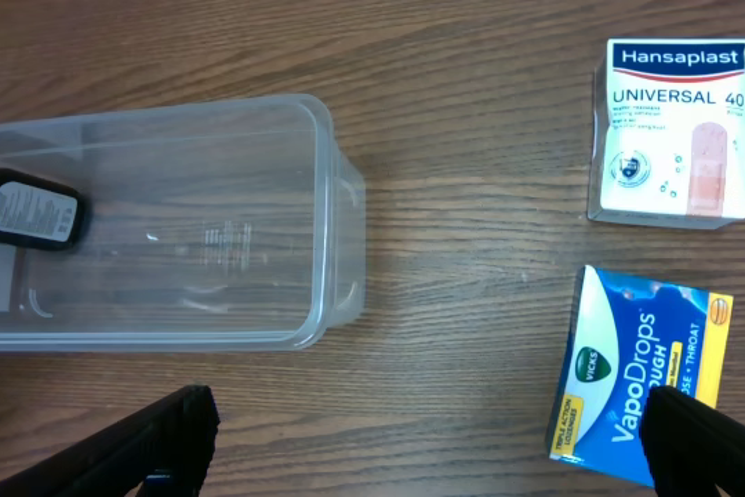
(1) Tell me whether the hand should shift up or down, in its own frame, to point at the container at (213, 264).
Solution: Down.
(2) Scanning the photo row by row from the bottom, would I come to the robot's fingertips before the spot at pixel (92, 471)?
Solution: No.
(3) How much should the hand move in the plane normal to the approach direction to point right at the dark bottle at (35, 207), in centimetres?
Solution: Left by 28.0 centimetres, then down by 3.6 centimetres.
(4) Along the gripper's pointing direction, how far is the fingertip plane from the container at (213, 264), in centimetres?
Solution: Approx. 23.1 centimetres.
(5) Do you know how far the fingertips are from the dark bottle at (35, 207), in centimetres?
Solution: Approx. 36.2 centimetres.
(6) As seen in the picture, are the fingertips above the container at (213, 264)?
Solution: No.
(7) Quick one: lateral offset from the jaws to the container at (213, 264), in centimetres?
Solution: Left by 16.1 centimetres.
